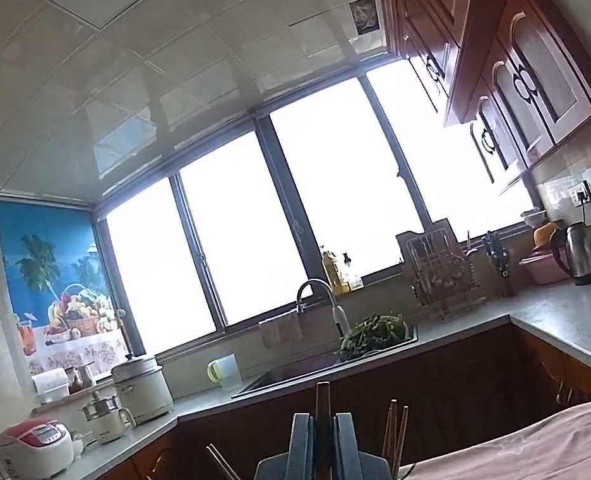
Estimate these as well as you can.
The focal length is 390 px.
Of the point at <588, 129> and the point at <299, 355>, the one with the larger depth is the point at <299, 355>.
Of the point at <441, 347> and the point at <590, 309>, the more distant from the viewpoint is the point at <441, 347>.
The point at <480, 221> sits 1.91 m from the camera.
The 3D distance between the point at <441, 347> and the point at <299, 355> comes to 0.86 m.
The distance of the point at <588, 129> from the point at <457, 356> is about 0.86 m.
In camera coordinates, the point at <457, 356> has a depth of 1.21 m.
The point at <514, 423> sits 1.11 m from the camera.
